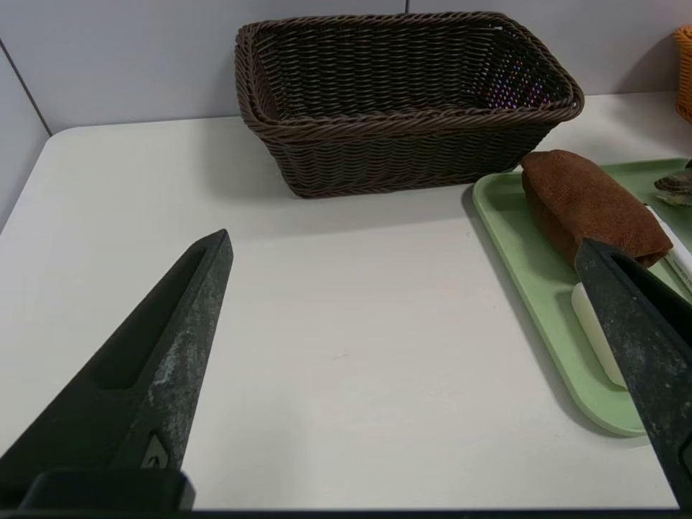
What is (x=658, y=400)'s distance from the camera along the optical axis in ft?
0.276

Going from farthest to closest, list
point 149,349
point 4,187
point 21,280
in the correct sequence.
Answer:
point 4,187
point 21,280
point 149,349

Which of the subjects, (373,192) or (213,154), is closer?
(373,192)

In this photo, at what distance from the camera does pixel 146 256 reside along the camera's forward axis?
15.86 inches

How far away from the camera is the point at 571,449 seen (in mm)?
285

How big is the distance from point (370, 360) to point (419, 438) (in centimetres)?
6.4

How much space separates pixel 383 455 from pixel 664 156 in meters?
0.467

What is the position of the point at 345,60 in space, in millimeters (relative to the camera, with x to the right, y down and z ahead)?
(0, -216, 506)

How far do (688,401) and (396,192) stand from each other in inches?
15.53

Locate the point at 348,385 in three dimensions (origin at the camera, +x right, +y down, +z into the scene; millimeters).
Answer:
(2, 86, 319)

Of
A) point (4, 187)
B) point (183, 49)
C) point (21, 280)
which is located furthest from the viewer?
point (183, 49)

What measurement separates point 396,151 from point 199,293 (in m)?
0.331

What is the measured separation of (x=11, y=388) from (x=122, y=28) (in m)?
0.351

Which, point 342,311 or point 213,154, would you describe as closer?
point 342,311

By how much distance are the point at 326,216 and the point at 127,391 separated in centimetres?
36.8

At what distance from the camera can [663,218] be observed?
1.411 feet

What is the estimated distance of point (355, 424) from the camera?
30.0 cm

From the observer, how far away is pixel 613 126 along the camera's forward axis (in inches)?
21.58

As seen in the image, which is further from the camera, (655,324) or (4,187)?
(4,187)

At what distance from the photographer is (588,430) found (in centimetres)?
29.4

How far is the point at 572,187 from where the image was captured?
0.369 meters

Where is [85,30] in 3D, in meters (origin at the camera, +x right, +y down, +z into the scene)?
(-0.257, -0.226, 0.468)

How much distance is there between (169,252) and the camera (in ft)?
1.329
